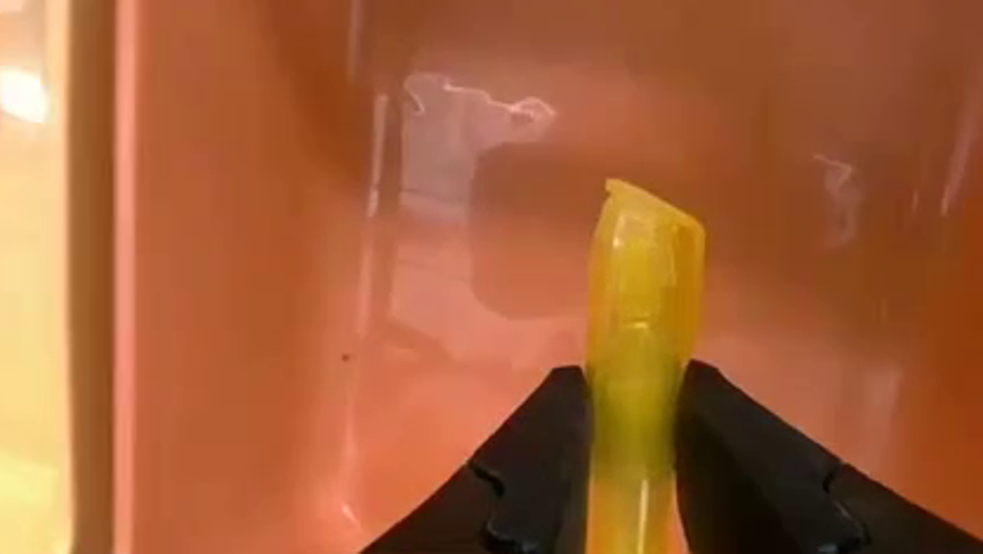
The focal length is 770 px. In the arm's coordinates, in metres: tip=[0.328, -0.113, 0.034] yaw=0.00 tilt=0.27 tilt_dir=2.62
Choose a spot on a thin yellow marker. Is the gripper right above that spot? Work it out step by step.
Thin yellow marker: pixel (635, 350)
Spot straight below the gripper: (629, 398)
Offset right in the image ~ 0.001 m
Offset up in the image ~ 0.008 m
Image right, in the arm's axes = (cos(yaw), sin(yaw)) = (cos(0.00), sin(0.00)) = (1.000, 0.000)
Image up, in the arm's axes = (-sin(yaw), cos(yaw)) = (0.000, 1.000)
Move = offset right * image right + offset up * image up = 0.001 * (1.000, 0.000) + 0.008 * (0.000, 1.000) = (0.001, 0.008) m
Goal = tip + move = (0.328, -0.113) + (0.001, 0.008) = (0.329, -0.105) m
Length of the move = sqrt(0.001**2 + 0.008**2) = 0.008 m
Lined up (within 0.02 m)? 0.008 < 0.02, so yes
